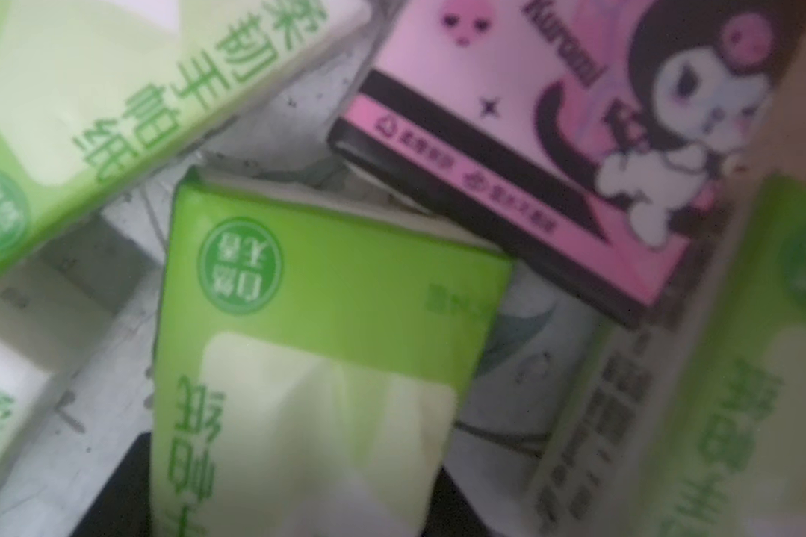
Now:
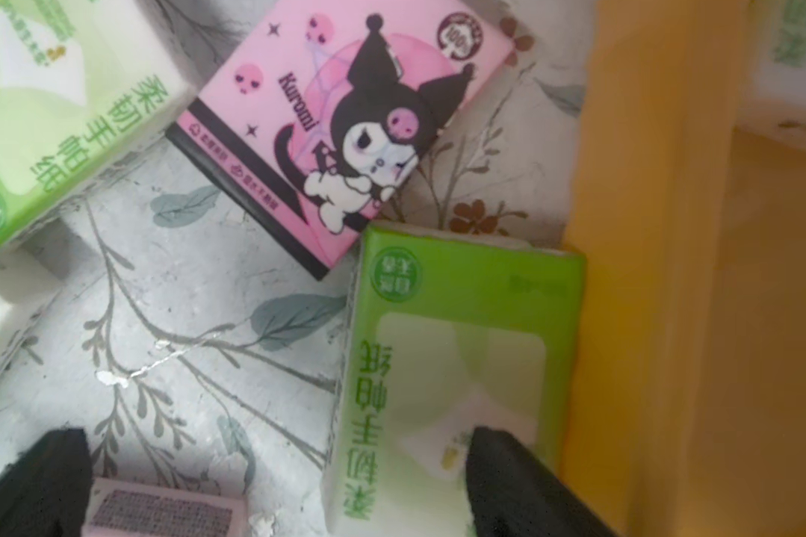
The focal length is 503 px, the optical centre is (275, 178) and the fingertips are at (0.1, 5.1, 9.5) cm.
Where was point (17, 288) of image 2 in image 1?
[54, 344]
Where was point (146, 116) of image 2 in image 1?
[286, 55]
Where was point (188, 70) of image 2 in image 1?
out of view
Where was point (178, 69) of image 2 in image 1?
out of view
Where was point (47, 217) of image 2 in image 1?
[87, 216]
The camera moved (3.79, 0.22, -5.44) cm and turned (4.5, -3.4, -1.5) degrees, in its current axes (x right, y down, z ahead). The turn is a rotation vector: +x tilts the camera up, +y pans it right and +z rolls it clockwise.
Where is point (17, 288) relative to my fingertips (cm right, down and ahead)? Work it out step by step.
In image 1: (54, 344)
Lens distortion: small
With the camera's turn undone = (54, 344) rotated by (-4.5, 3.4, 1.5) degrees = (78, 379)
Disparity in y = 379 - 288 = 91 px
Pixels from centre = 379 - 178 = 201 px
Depth = (focal length * move down - pixels from centre * move ahead) / disparity = (503 * 0.22 - 201 * (-5.44)) / 91 = (110.66 - (-1093.44)) / 91 = 1204.1 / 91 = 13.2 cm
Right of the camera ≈ -6.8 cm
Down from the camera ≈ 2.7 cm
From the fingertips = (right, down, depth) - fingertips = (-6.8, 2.7, 13.2) - (0.1, 5.1, 9.5) = (-6.9, -2.4, 3.7) cm
Between the fingers? no
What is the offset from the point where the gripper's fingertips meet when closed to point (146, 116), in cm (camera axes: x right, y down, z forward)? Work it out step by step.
In image 1: (286, 55)
Lens distortion: small
With the camera's turn undone = (286, 55) rotated by (-4.5, 3.4, 1.5) degrees = (318, 97)
Disparity in x = 318 - 146 = 172 px
Pixels from centre = 318 - 275 = 43 px
Depth = (focal length * move right - pixels from centre * move ahead) / disparity = (503 * 3.79 - 43 * (-5.44)) / 172 = (1906.37 - (-233.92)) / 172 = 2140.29 / 172 = 12.4 cm
Right of the camera = (x - centre x) * depth / focal length = (146 - 275) * 12.4 / 503 = -3.2 cm
Down from the camera = (y - centre y) * depth / focal length = (116 - 178) * 12.4 / 503 = -1.5 cm
From the fingertips = (right, down, depth) - fingertips = (-3.2, -1.5, 12.4) - (0.1, 5.1, 9.5) = (-3.3, -6.6, 2.9) cm
Between the fingers? no
